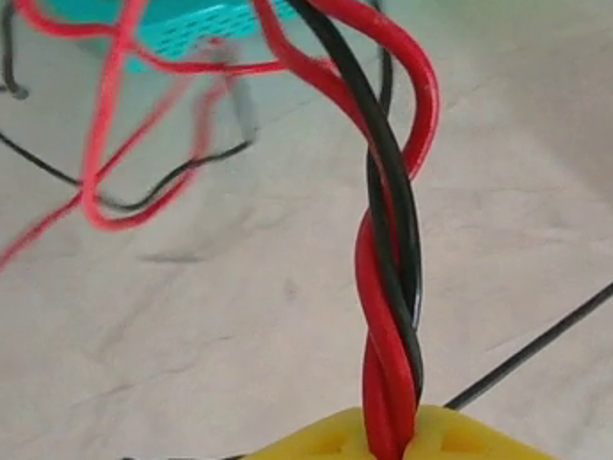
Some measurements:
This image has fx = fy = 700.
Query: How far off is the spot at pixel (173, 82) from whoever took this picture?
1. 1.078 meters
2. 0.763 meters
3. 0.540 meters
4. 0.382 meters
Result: 4. 0.382 meters
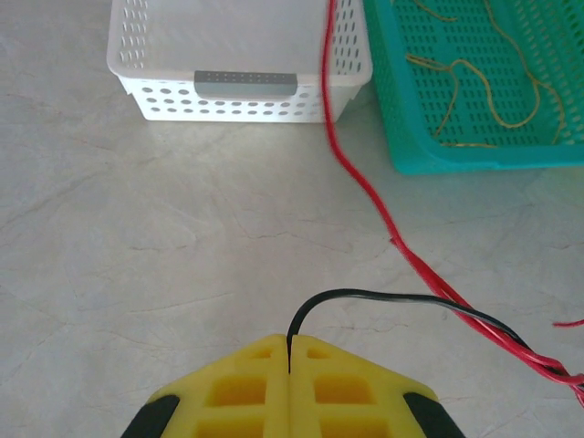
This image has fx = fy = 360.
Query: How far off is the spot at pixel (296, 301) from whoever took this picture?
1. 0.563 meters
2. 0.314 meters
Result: 2. 0.314 meters
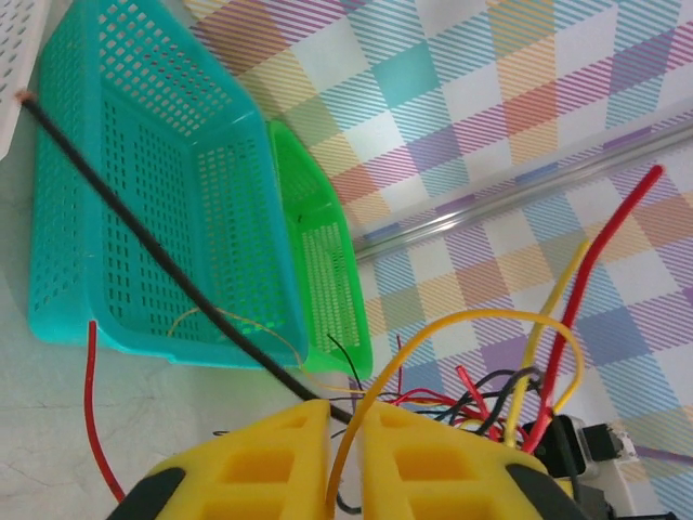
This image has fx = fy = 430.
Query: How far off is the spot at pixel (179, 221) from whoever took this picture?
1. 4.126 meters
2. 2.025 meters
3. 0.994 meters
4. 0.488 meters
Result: 4. 0.488 meters
